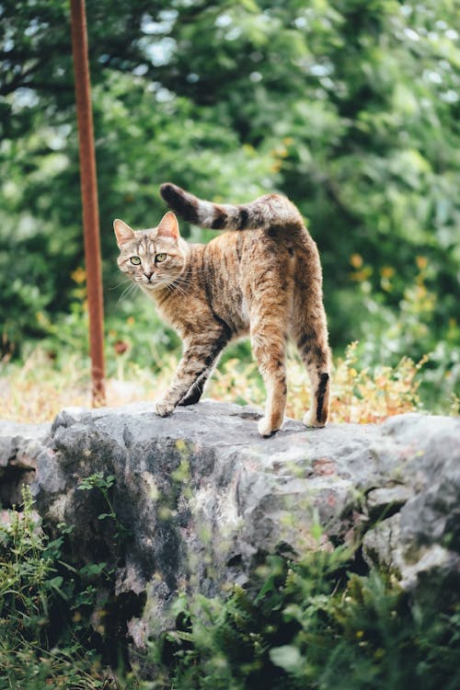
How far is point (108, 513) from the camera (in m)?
3.352
